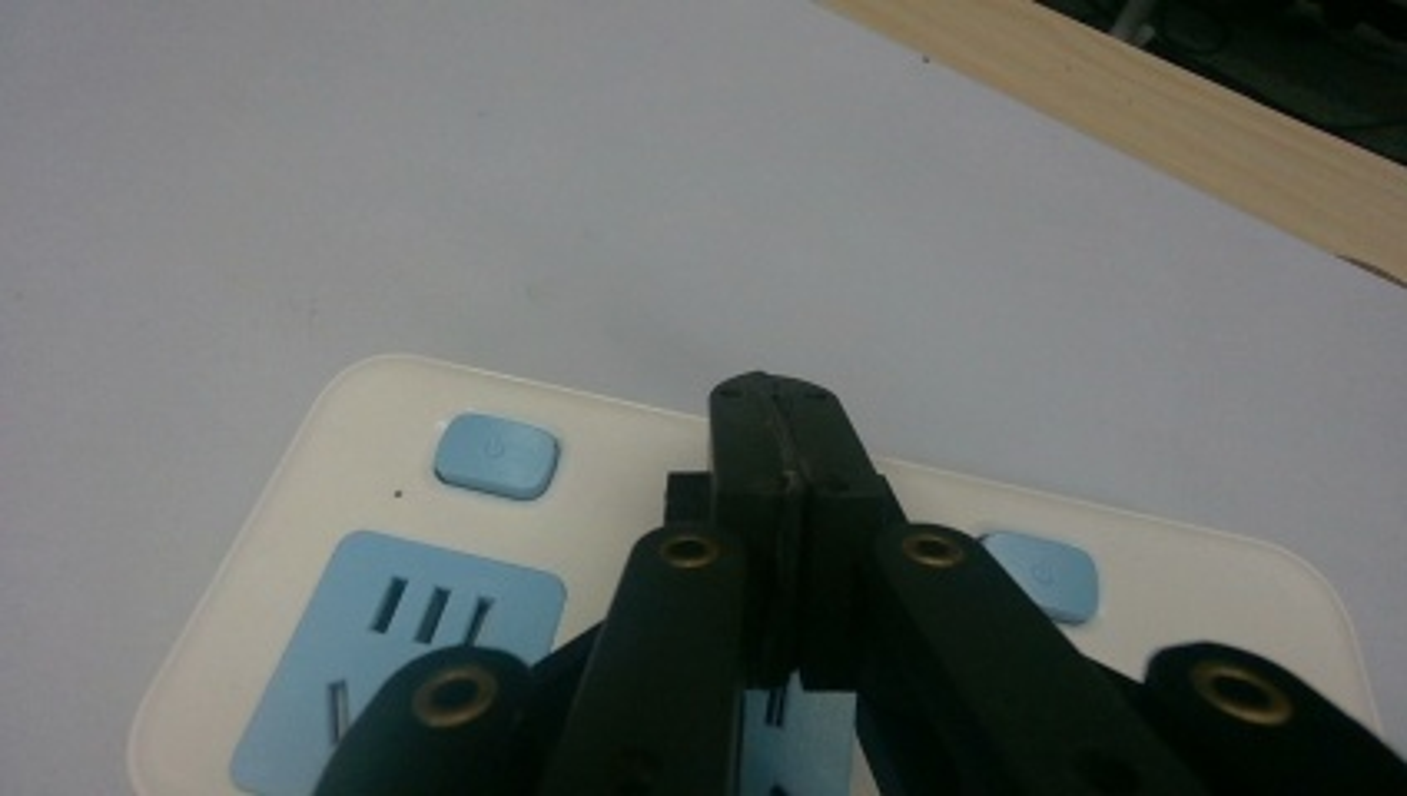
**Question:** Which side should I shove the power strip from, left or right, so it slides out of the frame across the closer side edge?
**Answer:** right

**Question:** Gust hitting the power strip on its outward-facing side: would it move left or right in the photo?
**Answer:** right

